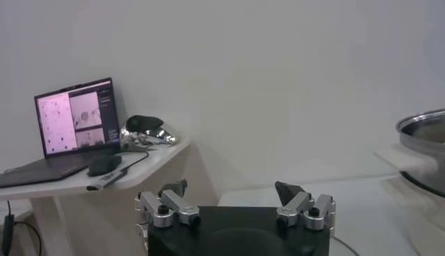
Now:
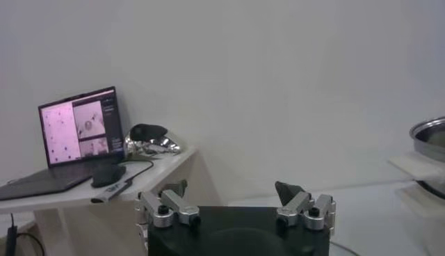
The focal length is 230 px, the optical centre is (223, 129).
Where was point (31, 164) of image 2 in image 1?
[28, 154]
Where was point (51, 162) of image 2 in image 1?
[48, 152]
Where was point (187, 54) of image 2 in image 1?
[183, 46]
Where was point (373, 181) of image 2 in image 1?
[363, 174]
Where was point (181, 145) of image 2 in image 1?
[177, 137]
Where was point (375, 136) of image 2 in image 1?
[366, 131]
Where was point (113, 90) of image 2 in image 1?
[110, 81]
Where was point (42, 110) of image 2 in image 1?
[39, 100]
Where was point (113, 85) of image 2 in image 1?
[110, 76]
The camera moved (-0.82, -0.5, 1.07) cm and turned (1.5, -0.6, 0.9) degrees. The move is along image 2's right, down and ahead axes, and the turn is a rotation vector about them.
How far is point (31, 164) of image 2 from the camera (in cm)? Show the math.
In image 1: (28, 154)
Lens distortion: small
With the camera's turn undone = (28, 154) rotated by (-1.5, 0.6, -0.9) degrees = (32, 163)
Parallax in x = 32 − 31 = 1 px, too small to triangulate
Depth by eye ≈ 98.3 cm
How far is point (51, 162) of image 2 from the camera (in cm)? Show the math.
In image 1: (48, 152)
Lens distortion: small
With the camera's turn undone = (48, 152) rotated by (-1.5, 0.6, -0.9) degrees = (52, 161)
Parallax in x = 52 − 51 = 1 px, too small to triangulate
Depth by eye ≈ 88.7 cm
